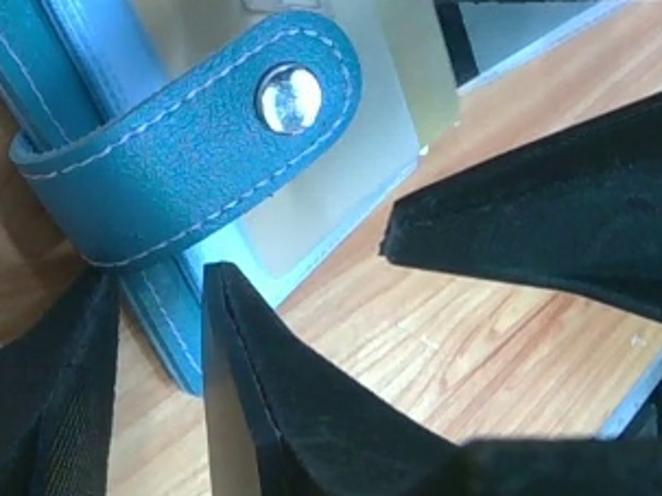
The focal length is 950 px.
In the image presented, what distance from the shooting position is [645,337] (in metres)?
0.360

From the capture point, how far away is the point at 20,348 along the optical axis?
0.334 feet

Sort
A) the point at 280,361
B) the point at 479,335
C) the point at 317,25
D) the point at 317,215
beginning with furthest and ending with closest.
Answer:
1. the point at 479,335
2. the point at 317,215
3. the point at 317,25
4. the point at 280,361

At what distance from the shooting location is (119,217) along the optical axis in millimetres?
123

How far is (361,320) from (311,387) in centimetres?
11.8

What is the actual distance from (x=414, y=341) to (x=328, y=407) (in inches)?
5.63

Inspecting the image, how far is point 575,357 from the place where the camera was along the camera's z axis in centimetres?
31.3

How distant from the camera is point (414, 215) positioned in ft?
0.470

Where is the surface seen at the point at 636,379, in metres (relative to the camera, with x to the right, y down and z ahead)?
(0.105, 0.045, 0.362)

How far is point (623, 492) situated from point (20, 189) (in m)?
0.113

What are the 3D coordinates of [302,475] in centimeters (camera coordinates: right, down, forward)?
(-0.2, 1.6, 7.0)

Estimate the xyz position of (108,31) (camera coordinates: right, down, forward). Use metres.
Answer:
(-0.031, -0.030, 0.128)

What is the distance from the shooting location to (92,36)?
0.414 feet

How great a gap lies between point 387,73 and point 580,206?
52 millimetres

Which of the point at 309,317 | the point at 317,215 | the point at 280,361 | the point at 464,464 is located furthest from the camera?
the point at 309,317

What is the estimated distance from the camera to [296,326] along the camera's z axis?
0.194 metres

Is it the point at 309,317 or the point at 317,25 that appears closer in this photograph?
the point at 317,25

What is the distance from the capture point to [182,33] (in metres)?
0.139

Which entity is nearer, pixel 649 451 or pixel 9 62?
pixel 649 451

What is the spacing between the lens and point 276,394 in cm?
9.4

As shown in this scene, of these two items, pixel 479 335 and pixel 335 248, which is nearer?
pixel 335 248

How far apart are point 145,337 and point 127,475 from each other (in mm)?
25
